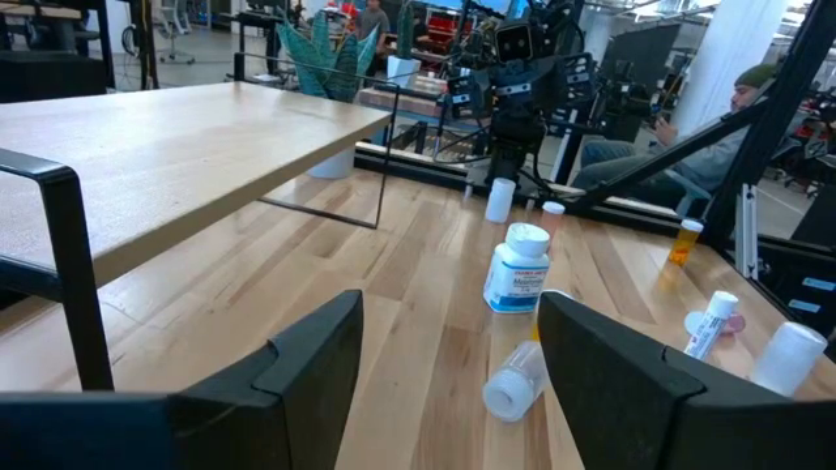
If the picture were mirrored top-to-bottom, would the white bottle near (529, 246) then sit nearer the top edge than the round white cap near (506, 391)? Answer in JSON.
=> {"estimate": "no"}
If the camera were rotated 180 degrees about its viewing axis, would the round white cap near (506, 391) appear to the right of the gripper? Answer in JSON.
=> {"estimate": "no"}
